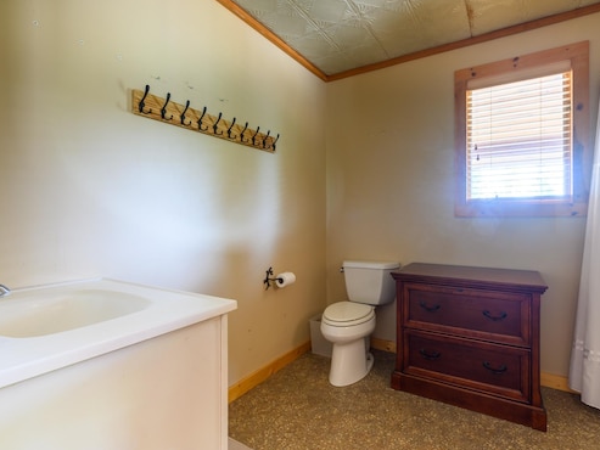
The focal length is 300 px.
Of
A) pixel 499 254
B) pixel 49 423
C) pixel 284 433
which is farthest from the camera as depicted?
pixel 499 254

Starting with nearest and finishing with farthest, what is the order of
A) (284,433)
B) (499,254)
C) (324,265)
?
(284,433), (499,254), (324,265)

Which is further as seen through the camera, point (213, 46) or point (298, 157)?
point (298, 157)

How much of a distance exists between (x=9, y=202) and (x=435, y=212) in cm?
224

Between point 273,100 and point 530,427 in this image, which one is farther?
point 273,100

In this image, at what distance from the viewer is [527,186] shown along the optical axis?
6.02 ft

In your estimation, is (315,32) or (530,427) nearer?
(530,427)

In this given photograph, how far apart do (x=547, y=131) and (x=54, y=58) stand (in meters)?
2.57

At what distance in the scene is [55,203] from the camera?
1274mm

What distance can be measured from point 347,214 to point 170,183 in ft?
4.78

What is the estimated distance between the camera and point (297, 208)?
242cm

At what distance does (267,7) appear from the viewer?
1855 millimetres

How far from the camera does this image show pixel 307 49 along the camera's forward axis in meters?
2.27

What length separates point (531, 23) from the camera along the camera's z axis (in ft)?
5.79

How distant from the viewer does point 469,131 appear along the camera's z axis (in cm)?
203

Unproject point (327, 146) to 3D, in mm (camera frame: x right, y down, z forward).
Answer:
(275, -710, 2709)

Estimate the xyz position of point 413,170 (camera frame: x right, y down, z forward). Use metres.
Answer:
(0.89, -0.42, 2.25)

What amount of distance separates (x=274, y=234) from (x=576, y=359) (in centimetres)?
202

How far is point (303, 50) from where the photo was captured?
2.30 metres

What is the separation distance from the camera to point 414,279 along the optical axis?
181 centimetres

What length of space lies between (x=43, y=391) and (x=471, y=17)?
2.54 metres

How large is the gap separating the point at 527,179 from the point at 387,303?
4.32 ft

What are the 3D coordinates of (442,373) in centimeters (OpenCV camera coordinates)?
(86, 89, 172)
